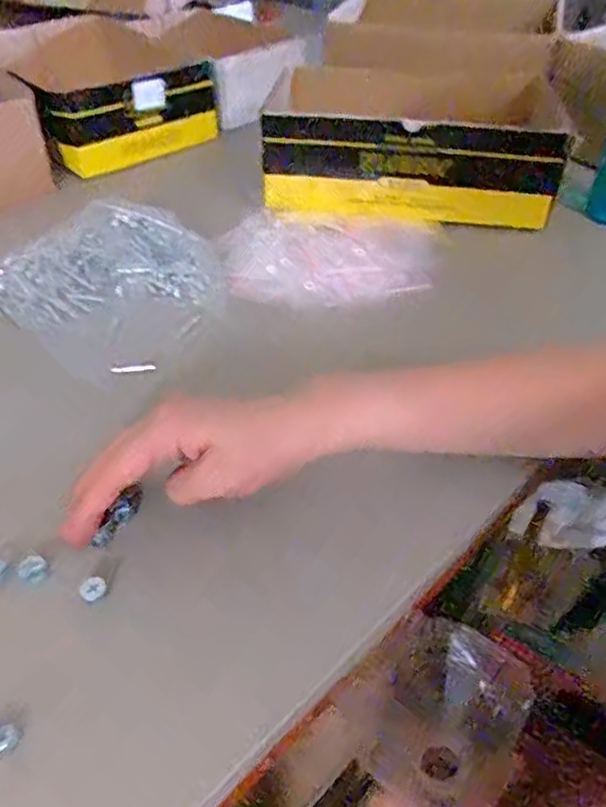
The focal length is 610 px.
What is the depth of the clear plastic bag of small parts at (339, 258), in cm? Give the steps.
Edges: (217, 243), (433, 270)
True span ~ 21.3 cm
Span in the image = sqrt((433 - 217)**2 + (270 - 243)**2) = 218 px
Depth = focal length * true span / span in the image = 610 * 21.3 / 218 = 59.6 cm
